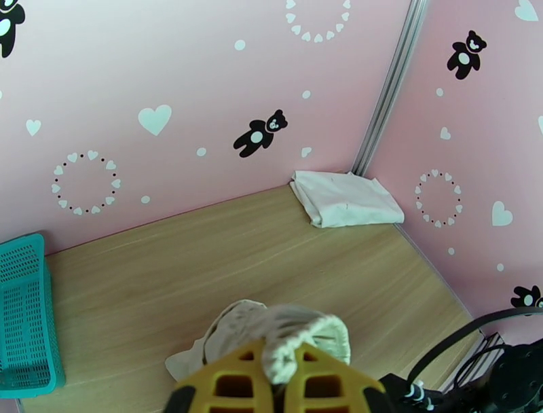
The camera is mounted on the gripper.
Input: Tell me the distance between the spot at (x=134, y=341) and the spot at (x=159, y=89). [inches] Don't use digits.
Output: nineteen inches
Input: Tell me the distance between the spot at (x=487, y=137) and the spot at (x=372, y=285). [inches] Don't use digits.
Output: nineteen inches
Input: Tell me the distance between the spot at (x=78, y=264) and the spot at (x=98, y=83). [inches] Don't use digits.
Output: sixteen inches
Input: Depth reading at the spot at (x=487, y=137) in inches? Don't use digits.
Output: twenty-one inches
Input: How far does the camera sit from the spot at (x=78, y=264) in inches? Don't use digits.
Output: twenty-one inches
